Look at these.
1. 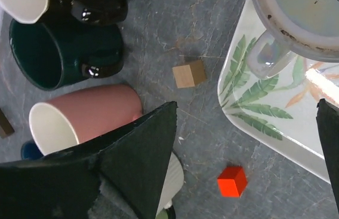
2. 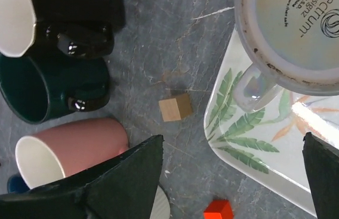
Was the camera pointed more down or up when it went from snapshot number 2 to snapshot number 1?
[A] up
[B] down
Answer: [B] down
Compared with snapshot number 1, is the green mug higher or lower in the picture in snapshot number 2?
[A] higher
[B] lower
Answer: [B] lower
